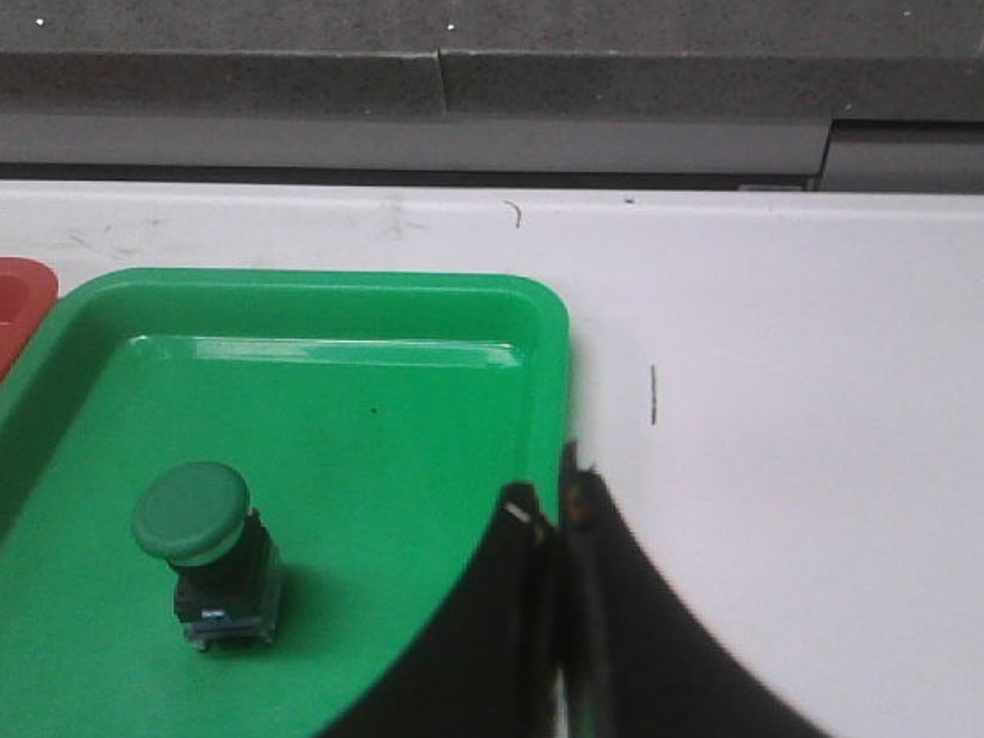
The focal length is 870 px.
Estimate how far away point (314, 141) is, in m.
0.553
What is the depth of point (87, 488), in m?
0.393
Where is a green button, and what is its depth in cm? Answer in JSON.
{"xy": [192, 510], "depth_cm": 29.4}
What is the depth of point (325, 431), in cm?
41.4
